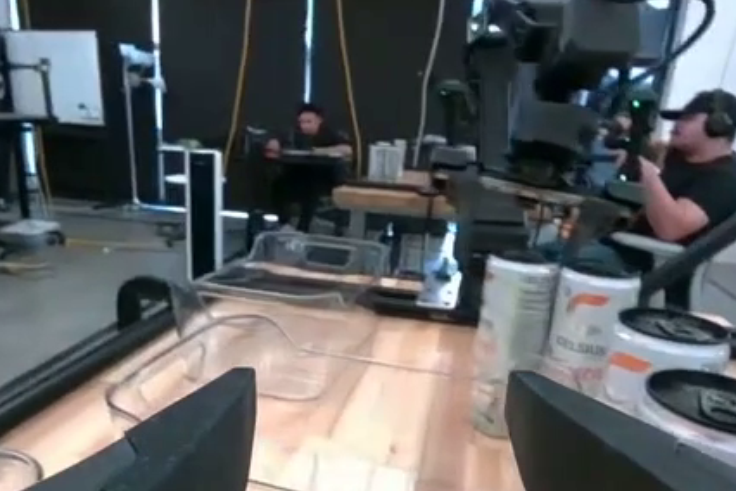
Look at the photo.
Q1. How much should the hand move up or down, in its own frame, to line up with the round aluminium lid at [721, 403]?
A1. Down by 2.5 in.

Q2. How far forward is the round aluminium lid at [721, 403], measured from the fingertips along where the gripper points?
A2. 4.3 in.

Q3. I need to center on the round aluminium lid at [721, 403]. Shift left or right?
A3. Right.

